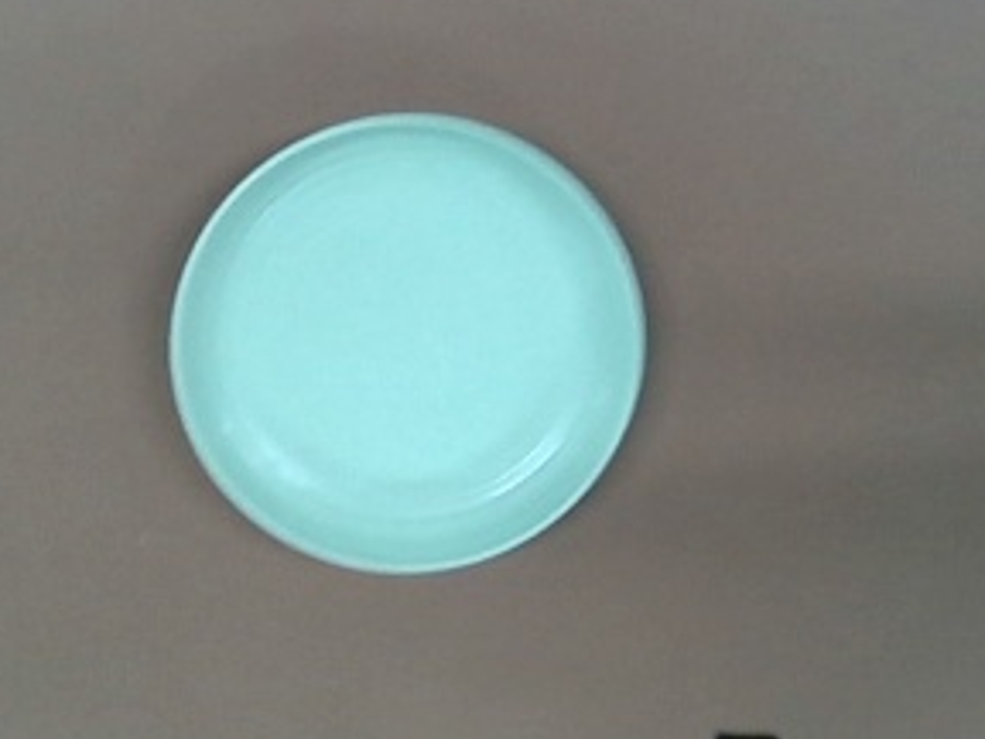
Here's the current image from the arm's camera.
From the image, the width of the green plate is estimated at 20 centimeters.
The depth at the green plate is 57 centimeters.
